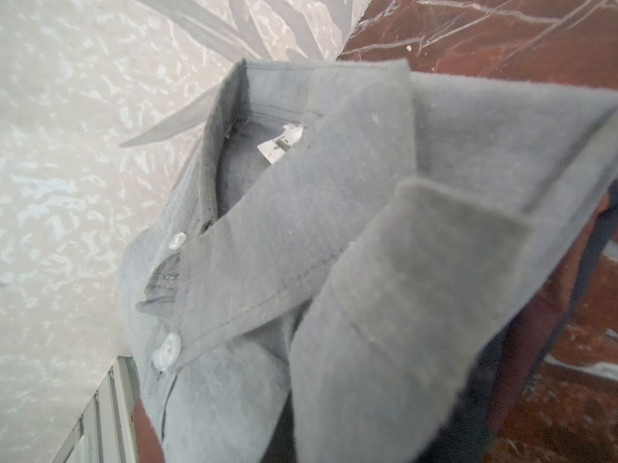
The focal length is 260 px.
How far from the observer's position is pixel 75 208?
0.887 feet

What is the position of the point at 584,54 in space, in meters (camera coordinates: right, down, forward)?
(0.156, -0.094, 0.142)

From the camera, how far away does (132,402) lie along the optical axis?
280 mm

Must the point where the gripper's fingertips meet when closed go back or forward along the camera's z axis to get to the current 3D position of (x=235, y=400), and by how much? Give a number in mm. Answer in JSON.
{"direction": "forward", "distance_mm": 19}

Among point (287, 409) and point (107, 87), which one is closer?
point (287, 409)

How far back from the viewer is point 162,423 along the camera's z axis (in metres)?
0.136

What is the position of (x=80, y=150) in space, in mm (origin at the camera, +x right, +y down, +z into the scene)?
(-219, -73, 261)

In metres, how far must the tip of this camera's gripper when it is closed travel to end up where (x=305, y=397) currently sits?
0.020

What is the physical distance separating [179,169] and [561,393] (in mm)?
356

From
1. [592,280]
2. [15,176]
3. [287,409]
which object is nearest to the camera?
[287,409]

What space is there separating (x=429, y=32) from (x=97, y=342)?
0.463 metres

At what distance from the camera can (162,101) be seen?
0.289 m

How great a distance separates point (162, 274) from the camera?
0.513ft

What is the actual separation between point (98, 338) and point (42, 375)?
0.055 m

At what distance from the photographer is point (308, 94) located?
0.484ft

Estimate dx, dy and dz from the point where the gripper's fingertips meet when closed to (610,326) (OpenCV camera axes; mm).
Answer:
(113, -17, 1)

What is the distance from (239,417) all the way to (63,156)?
285mm

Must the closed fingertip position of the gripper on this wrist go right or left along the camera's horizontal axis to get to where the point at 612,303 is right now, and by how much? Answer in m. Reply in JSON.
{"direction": "right", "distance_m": 0.116}

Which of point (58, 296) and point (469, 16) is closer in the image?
point (469, 16)

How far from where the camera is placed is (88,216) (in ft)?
0.913

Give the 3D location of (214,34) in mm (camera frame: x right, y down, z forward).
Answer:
(-106, -208, 300)

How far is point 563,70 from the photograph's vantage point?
0.145m

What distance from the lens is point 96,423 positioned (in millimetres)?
298

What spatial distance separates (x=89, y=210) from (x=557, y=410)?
1.235 feet

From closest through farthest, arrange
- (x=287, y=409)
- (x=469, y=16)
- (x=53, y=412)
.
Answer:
(x=287, y=409), (x=469, y=16), (x=53, y=412)

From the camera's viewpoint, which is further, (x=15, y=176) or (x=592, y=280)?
(x=15, y=176)

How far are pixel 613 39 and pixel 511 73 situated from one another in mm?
44
